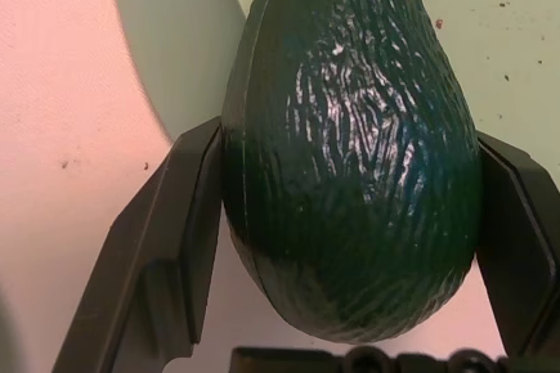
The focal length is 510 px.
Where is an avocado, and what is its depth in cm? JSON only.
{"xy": [353, 169], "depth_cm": 9.2}
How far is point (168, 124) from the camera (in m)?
0.146
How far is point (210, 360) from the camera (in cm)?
17.1
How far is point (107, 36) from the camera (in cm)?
13.9
